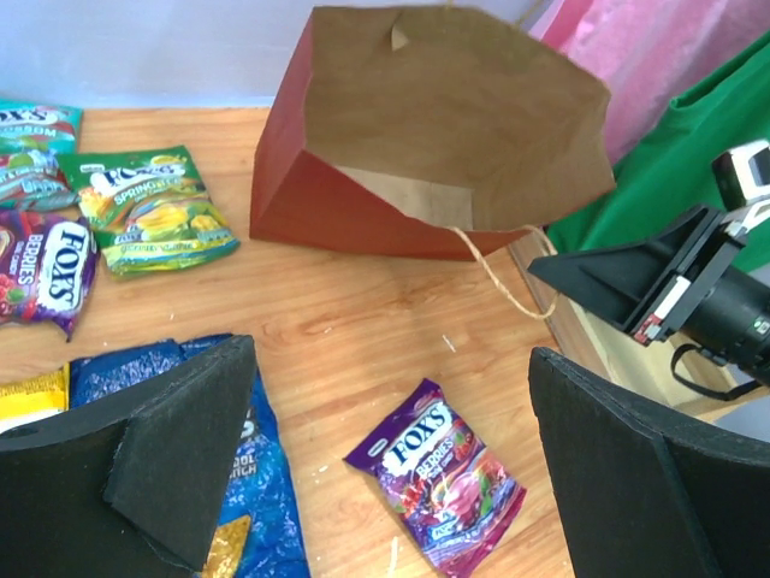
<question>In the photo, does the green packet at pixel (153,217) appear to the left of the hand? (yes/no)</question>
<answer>Yes.</answer>
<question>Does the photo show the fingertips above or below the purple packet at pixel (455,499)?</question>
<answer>In the photo, the fingertips are above the purple packet at pixel (455,499).</answer>
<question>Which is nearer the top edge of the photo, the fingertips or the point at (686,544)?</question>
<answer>The fingertips are closer to the top edge than the point at (686,544).</answer>
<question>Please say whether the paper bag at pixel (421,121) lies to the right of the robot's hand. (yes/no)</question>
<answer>Yes.</answer>
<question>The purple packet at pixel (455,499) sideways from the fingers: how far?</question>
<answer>Estimate: 6.3 cm right.</answer>
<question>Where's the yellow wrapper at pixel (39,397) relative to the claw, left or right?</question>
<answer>Left, I think.</answer>
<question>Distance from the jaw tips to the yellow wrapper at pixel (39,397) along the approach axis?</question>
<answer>Looks like 9.4 cm.</answer>
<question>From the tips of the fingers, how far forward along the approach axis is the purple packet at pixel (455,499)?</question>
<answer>6.6 cm more.</answer>
